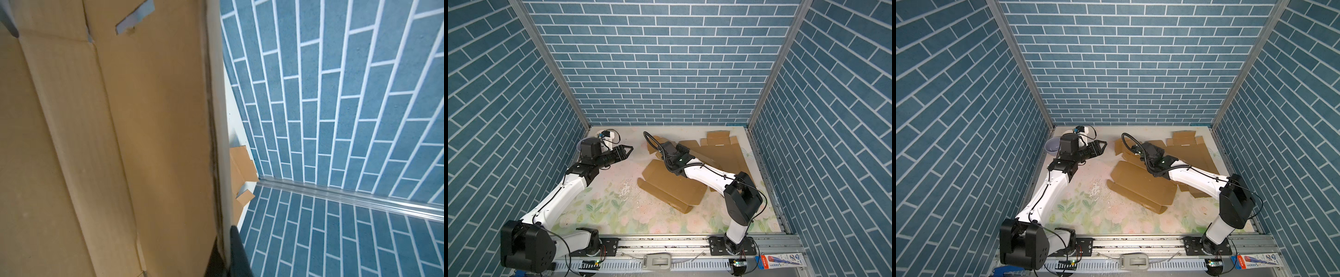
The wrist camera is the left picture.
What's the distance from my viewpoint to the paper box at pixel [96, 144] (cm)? 16.5 cm
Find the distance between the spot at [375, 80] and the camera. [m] 0.322 m
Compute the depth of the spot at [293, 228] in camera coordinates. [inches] 22.2 in
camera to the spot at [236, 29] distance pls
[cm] 37.0 cm
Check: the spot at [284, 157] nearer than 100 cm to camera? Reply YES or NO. YES
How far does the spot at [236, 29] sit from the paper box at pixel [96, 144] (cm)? 36.3 cm
